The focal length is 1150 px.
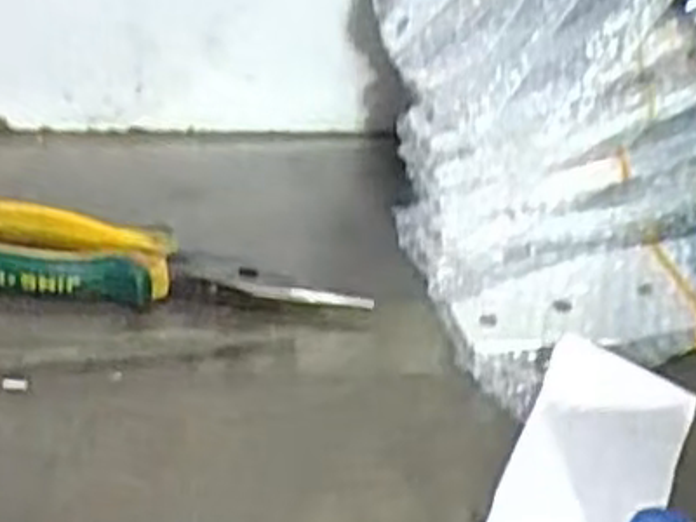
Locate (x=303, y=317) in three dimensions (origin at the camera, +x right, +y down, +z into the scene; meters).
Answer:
(-0.020, 0.025, 0.515)

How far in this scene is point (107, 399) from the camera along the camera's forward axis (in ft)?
1.53

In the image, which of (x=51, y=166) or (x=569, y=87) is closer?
(x=569, y=87)

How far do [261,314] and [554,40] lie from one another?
0.17 m

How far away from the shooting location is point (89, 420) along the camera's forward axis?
0.46 m

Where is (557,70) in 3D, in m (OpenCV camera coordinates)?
(0.090, -0.082, 0.494)

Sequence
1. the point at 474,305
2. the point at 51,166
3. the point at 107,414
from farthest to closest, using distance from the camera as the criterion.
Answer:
1. the point at 51,166
2. the point at 474,305
3. the point at 107,414

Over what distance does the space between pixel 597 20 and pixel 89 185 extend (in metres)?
0.28

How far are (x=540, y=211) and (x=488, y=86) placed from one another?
0.08 meters

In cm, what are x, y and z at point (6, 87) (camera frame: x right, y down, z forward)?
(-18.5, -9.4, 62.9)

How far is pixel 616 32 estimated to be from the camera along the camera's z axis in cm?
48.7

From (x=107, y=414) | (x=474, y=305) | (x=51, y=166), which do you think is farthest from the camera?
(x=51, y=166)

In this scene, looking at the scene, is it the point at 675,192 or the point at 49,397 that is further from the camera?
the point at 675,192

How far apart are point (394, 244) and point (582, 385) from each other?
136mm

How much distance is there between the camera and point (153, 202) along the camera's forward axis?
60.4cm

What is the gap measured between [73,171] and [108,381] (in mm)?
185

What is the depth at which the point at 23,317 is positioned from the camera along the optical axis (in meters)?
0.51

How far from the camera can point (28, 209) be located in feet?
1.79

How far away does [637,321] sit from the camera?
1.622 ft

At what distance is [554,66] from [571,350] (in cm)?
12.2

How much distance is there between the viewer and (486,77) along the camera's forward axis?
481mm

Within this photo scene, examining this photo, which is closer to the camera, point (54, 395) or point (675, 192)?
point (54, 395)

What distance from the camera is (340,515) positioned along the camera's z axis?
42.5 centimetres
